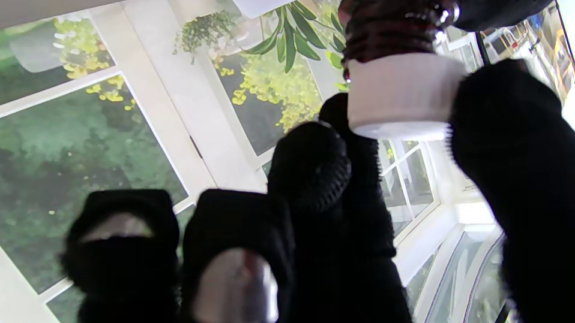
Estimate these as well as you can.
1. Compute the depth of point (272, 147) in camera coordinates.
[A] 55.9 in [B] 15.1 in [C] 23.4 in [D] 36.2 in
[C]
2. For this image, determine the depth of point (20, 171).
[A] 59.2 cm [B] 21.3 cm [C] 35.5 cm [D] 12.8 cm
[C]
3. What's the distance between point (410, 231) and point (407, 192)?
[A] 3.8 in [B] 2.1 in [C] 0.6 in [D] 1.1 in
[A]
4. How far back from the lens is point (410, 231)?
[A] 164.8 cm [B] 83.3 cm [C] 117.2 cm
[B]
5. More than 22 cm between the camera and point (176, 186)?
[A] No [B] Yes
[B]
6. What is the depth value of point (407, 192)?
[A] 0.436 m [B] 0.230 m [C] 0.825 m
[C]
